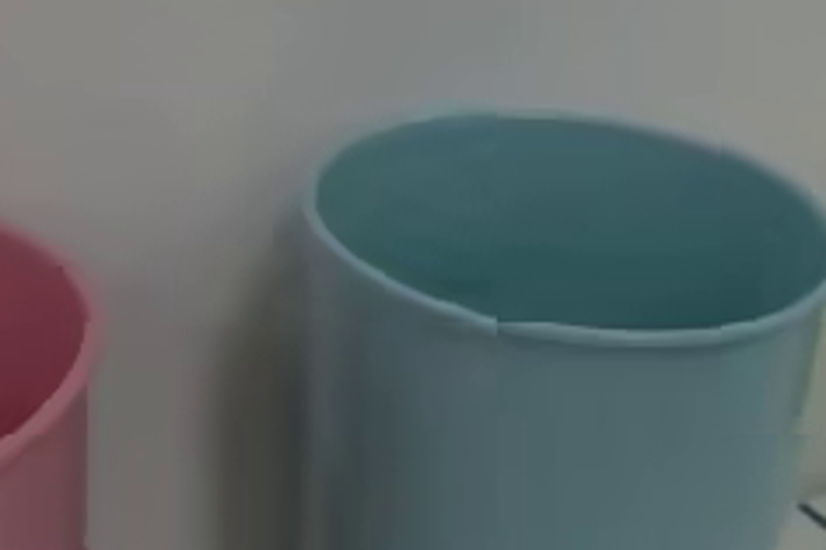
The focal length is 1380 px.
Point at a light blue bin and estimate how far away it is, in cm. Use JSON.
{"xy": [547, 443], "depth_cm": 36.0}
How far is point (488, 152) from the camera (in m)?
0.495
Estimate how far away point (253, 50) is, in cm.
45.2
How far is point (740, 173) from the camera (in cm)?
47.2
